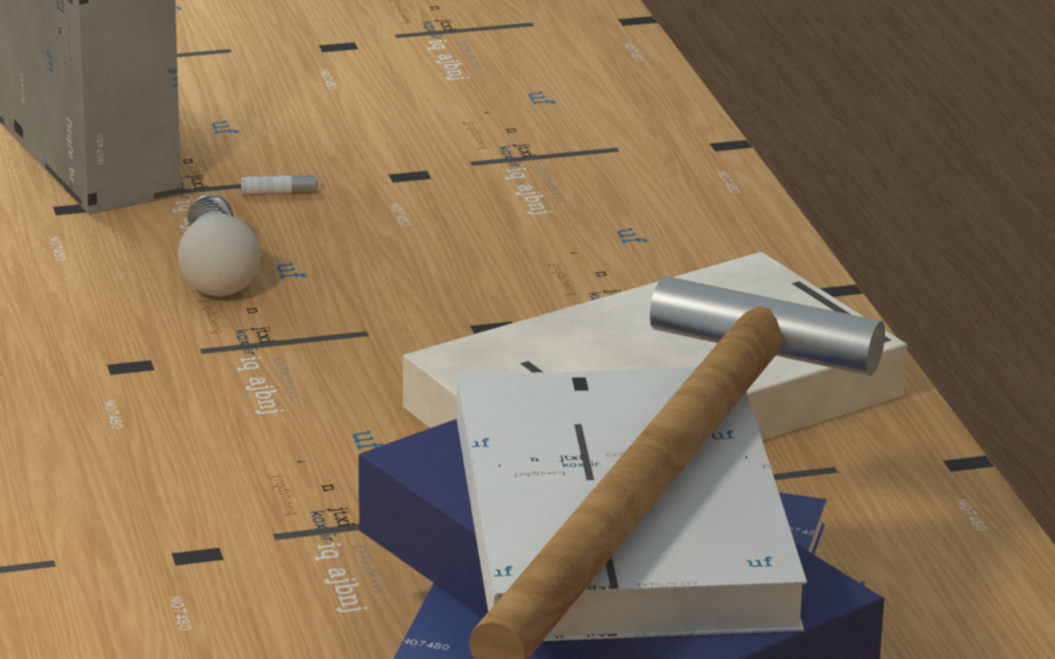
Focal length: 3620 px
Query: how far is the battery @ (278, 184) from the book @ (678, 549) in real life
Use centimetres. Round it. Just the number.
Result: 63
Query: camera to the bulb @ (217, 248) distance pls
Use centimetres. Round it. Just the number.
Result: 199
Query: Ranking the spot at pixel (210, 272) and the hammer @ (671, 440) by distance from the camera, which comes out farther?
Result: spot at pixel (210, 272)
Query: What distance separates the book @ (678, 549) from the camera? Use centimetres. Round it. Just the number.
Result: 157
Query: Judge whether the battery @ (278, 184) lies more than 90 centimetres away from the camera.
Result: Yes
